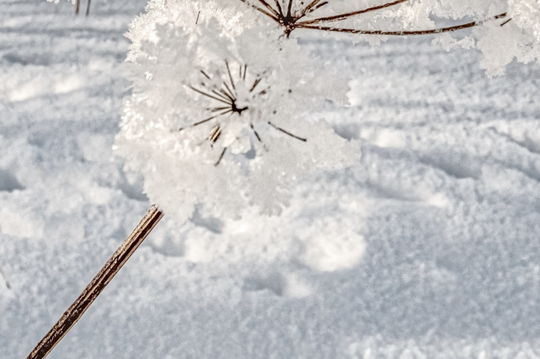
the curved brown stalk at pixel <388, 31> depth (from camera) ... 0.30 meters.
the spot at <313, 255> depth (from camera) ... 0.61 meters.
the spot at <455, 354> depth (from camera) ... 0.54 meters.
